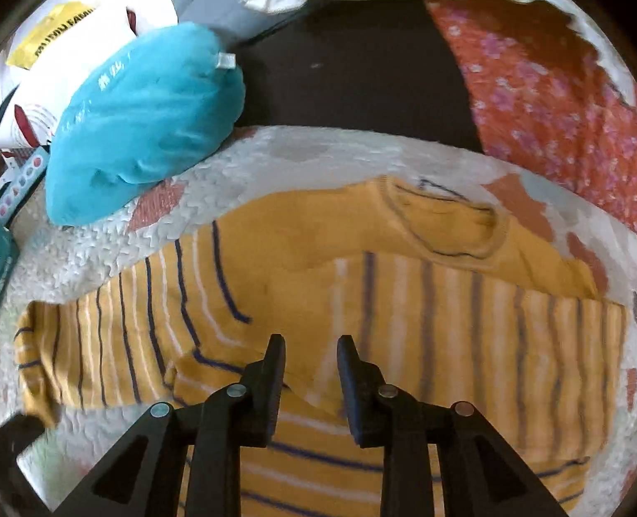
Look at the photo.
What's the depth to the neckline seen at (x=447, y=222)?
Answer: The camera is 0.202 metres from the neckline seen at (x=447, y=222).
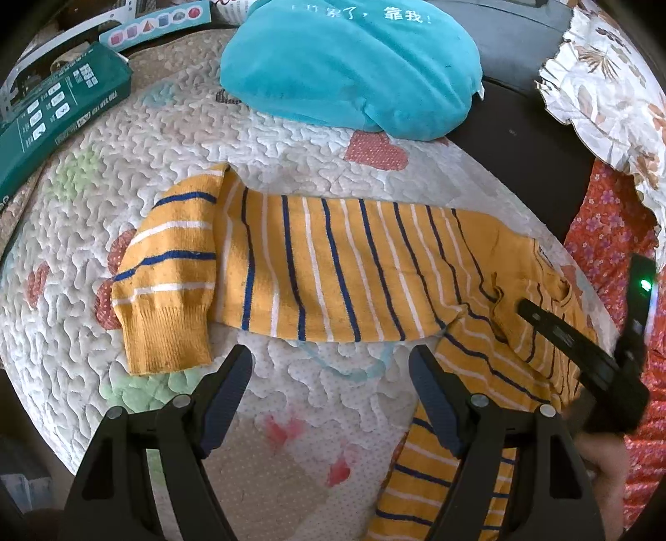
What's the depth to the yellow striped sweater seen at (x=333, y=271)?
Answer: The camera is 0.214 metres from the yellow striped sweater seen at (x=333, y=271).
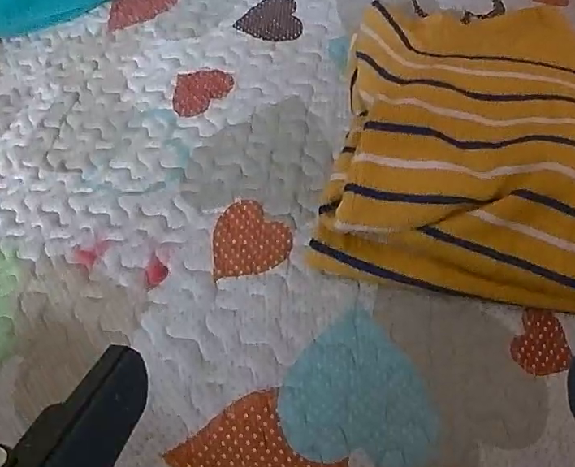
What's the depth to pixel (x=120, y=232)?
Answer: The camera is 0.336 metres from pixel (x=120, y=232).
